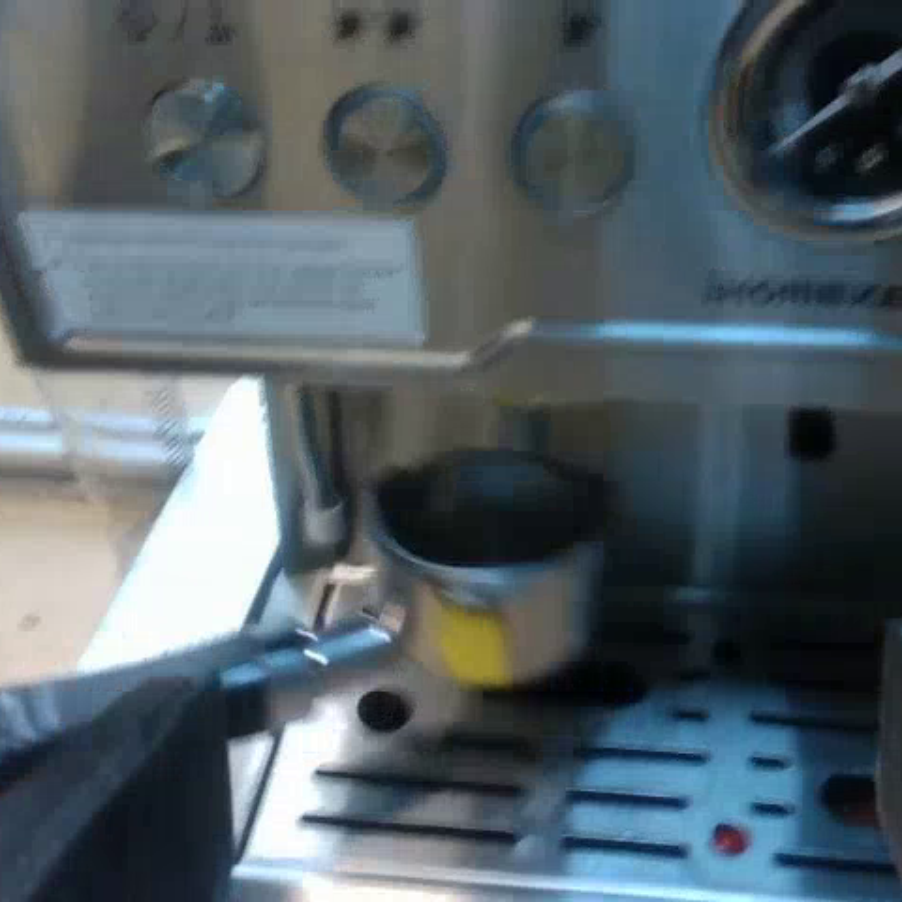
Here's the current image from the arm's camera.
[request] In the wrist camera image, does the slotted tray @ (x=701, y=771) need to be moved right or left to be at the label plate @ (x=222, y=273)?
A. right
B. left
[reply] B
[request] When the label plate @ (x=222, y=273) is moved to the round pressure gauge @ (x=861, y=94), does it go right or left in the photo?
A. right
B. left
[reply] A
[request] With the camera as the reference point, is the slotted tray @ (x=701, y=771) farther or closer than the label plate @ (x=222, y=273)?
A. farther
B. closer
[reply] A
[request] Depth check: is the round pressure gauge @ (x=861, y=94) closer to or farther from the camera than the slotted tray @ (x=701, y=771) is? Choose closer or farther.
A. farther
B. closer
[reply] B
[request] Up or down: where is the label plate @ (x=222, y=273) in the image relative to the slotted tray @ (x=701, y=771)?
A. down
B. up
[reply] B
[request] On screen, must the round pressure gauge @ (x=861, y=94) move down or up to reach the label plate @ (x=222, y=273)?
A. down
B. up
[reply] A
